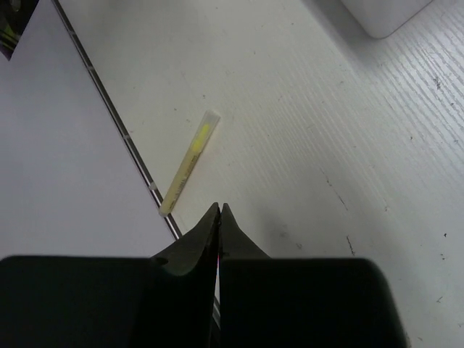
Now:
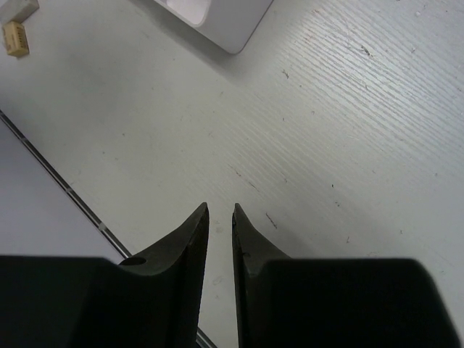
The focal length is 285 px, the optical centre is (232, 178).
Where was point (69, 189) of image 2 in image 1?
[127, 136]
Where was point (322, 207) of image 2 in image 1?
[420, 253]
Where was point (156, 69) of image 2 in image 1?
[267, 30]
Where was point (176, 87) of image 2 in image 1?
[285, 59]
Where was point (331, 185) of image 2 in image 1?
[443, 234]
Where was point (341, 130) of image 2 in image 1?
out of view
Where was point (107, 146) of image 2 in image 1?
[181, 104]
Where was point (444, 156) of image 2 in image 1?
out of view
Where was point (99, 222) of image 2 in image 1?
[151, 181]
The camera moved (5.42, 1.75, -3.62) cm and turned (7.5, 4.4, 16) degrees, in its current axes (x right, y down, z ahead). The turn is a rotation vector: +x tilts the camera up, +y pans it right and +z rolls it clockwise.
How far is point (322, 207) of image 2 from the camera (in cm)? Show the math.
Match in image 1: (420, 253)
Lens distortion: small
With the camera's turn undone = (420, 253) rotated by (-7.5, -4.4, -16) degrees = (413, 237)
Parallax in x = 413 - 322 = 91 px
Pixels from centre = 413 - 232 = 181 px
Depth = (focal length * move right - pixels from centre * move ahead) / parallax = (285 * 5.42 - 181 * (-3.62)) / 91 = (1544.7 - (-655.22)) / 91 = 2199.92 / 91 = 24.2 cm
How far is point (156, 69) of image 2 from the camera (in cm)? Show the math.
Match in image 1: (267, 30)
Lens distortion: small
With the camera's turn undone = (267, 30) rotated by (-7.5, -4.4, -16) degrees = (209, 74)
Parallax in x = 209 - 156 = 53 px
Pixels from centre = 209 - 232 = -23 px
Depth = (focal length * move right - pixels from centre * move ahead) / parallax = (285 * 5.42 - (-23) * (-3.62)) / 53 = (1544.7 - 83.26) / 53 = 1461.44 / 53 = 27.6 cm
